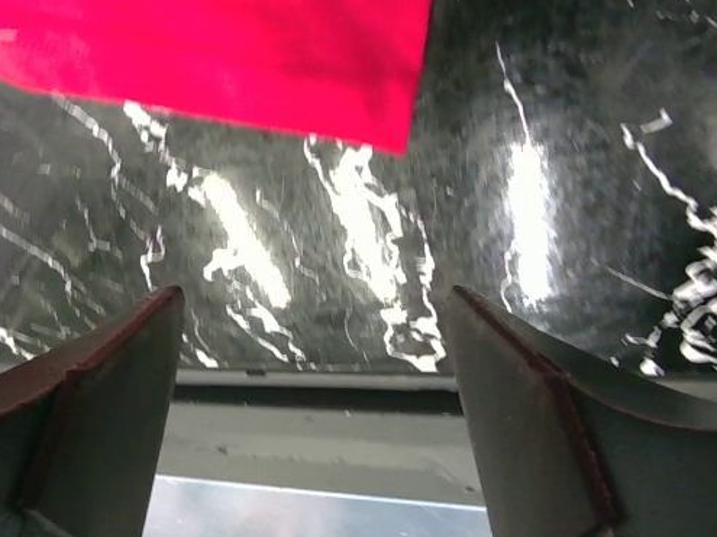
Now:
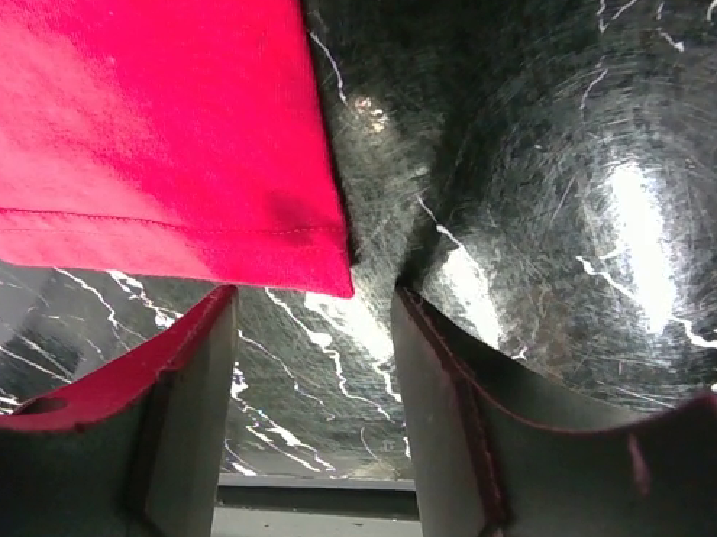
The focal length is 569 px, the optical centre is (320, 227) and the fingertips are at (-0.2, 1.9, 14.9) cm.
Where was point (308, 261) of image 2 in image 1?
[370, 111]
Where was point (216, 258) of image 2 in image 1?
[269, 100]
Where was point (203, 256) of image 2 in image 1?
[255, 98]
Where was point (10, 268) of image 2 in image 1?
[13, 98]
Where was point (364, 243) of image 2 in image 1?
[426, 98]
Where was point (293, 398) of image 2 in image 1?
[289, 275]
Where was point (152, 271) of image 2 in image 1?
[189, 111]
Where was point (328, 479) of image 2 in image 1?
[294, 370]
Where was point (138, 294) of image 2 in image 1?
[156, 145]
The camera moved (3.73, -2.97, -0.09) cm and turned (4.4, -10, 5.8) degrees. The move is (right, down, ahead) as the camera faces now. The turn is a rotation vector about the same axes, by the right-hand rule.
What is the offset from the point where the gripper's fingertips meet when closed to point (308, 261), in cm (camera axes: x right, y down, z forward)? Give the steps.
In image 1: (370, 111)
Lens distortion: small
Without the rotation = (370, 111) rotated by (-4.4, 10, -5.8) degrees = (461, 144)
Parallax in x = 461 - 308 = 153 px
Pixels from centre = 461 - 320 = 141 px
Depth = (focal length × move right - pixels from centre × move ahead) / parallax = (569 × 3.73 - 141 × (-0.09)) / 153 = (2122.37 - (-12.69)) / 153 = 2135.06 / 153 = 14.0 cm
Right of the camera = (x - centre x) × depth / focal length = (308 - 320) × 14.0 / 569 = -0.3 cm
Down from the camera = (y - centre y) × depth / focal length = (261 - 227) × 14.0 / 569 = 0.8 cm
Offset = (right, down, depth) - fingertips = (-0.3, 0.8, 14.0) - (-0.2, 1.9, 14.9) = (-0.1, -1.1, -0.9) cm
If I closed now, would that point be between the fingertips? maybe
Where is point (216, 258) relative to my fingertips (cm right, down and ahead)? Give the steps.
In image 1: (269, 100)
Lens distortion: small
Without the rotation = (269, 100) rotated by (-4.4, 10, -5.8) degrees = (358, 146)
Parallax in x = 358 - 216 = 142 px
Pixels from centre = 358 - 320 = 38 px
Depth = (focal length × move right - pixels from centre × move ahead) / parallax = (569 × 3.73 - 38 × (-0.09)) / 142 = (2122.37 - (-3.42)) / 142 = 2125.79 / 142 = 15.0 cm
Right of the camera = (x - centre x) × depth / focal length = (216 - 320) × 15.0 / 569 = -2.7 cm
Down from the camera = (y - centre y) × depth / focal length = (258 - 227) × 15.0 / 569 = 0.8 cm
Offset = (right, down, depth) - fingertips = (-2.7, 0.8, 15.0) - (-0.2, 1.9, 14.9) = (-2.5, -1.1, 0.1) cm
If I closed now, would that point be between the fingertips? maybe
